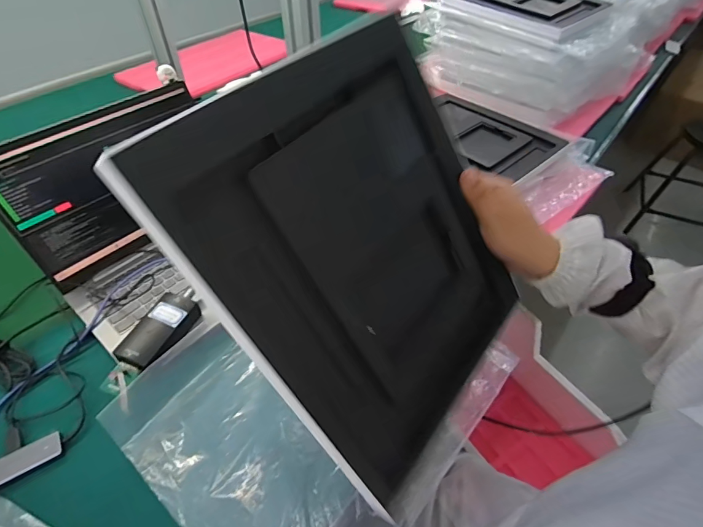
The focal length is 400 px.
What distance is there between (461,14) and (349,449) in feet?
3.28

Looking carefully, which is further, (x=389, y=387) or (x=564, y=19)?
(x=564, y=19)

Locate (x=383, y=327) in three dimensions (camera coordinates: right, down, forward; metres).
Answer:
(0.024, 0.048, 0.299)

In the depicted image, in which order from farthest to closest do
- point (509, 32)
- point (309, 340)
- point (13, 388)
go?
1. point (509, 32)
2. point (13, 388)
3. point (309, 340)

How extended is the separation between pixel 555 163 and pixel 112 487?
2.745 ft

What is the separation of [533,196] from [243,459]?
59.2 centimetres

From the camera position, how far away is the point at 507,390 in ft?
3.91

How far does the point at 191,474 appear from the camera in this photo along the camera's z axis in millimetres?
416

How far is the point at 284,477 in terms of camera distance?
0.42m

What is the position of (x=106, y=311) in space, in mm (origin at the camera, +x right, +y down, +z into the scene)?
(-338, 66, 546)

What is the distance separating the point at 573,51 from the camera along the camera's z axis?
78.6cm

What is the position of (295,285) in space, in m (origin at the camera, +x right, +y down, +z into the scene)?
(-0.036, 0.014, 0.254)

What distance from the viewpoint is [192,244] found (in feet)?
0.68

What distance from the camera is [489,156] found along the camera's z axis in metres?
0.82

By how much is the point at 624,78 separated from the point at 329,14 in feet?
4.19

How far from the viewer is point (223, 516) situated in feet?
1.28

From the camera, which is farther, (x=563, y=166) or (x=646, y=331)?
(x=563, y=166)

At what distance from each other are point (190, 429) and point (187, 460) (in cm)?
3.5

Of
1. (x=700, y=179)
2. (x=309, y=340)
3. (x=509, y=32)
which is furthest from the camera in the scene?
(x=700, y=179)

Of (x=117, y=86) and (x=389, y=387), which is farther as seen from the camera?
(x=117, y=86)

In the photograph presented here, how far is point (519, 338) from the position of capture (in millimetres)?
1125

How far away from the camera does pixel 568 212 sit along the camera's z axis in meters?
0.68

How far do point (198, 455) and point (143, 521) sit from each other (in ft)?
0.24
